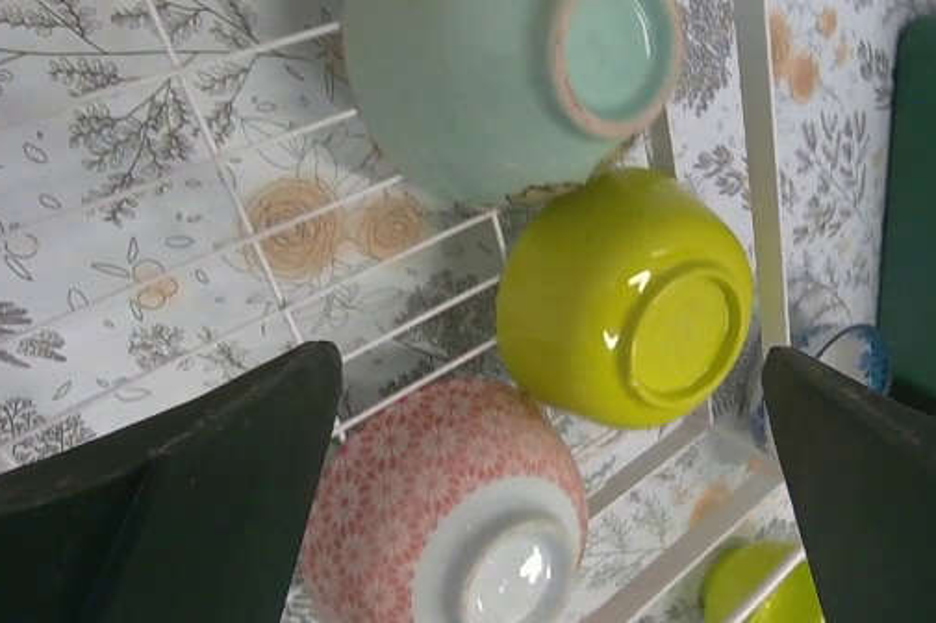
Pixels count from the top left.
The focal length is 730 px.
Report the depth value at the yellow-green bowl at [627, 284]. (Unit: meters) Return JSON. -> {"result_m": 0.260}
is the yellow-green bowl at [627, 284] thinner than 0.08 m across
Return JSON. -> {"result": false}
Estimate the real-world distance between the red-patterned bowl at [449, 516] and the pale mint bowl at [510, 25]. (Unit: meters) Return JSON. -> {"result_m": 0.157}
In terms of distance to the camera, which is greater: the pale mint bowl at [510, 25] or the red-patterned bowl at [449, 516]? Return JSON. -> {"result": "red-patterned bowl"}
